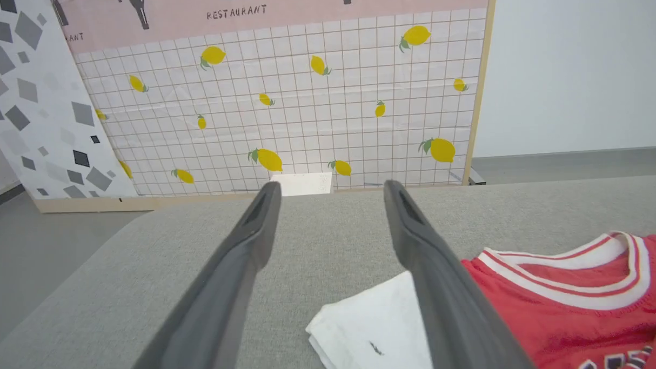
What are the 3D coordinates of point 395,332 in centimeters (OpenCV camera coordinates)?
(5.4, 11.8, 21.4)

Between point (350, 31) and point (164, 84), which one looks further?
point (164, 84)

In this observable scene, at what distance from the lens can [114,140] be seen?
91.8cm

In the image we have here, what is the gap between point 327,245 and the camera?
1.018ft

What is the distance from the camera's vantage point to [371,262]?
0.281 m

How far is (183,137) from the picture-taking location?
0.901 m

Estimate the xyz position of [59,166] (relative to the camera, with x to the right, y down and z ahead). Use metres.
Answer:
(-1.093, -0.072, 0.995)

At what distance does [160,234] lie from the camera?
0.373 meters

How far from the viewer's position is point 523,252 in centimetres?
26.7

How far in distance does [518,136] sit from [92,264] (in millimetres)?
1323

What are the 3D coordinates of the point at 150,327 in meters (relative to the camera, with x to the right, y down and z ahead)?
(-0.165, 0.134, 0.240)

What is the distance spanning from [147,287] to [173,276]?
1.09 inches

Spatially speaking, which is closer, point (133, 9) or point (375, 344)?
point (375, 344)

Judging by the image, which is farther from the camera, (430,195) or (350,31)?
(350,31)

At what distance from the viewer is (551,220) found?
0.316 meters

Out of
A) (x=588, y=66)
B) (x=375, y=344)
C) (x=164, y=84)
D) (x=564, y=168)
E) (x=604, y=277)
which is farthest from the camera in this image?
(x=564, y=168)

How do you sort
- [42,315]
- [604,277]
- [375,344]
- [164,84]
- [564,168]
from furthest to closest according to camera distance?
[564,168], [164,84], [42,315], [604,277], [375,344]

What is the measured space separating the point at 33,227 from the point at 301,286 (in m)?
1.508

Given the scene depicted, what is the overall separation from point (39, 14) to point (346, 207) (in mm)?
1108

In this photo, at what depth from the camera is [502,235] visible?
0.300 meters

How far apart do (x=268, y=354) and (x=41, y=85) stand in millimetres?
1215

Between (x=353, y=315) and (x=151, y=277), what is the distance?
23.4 centimetres

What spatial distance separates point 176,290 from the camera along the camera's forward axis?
0.274m
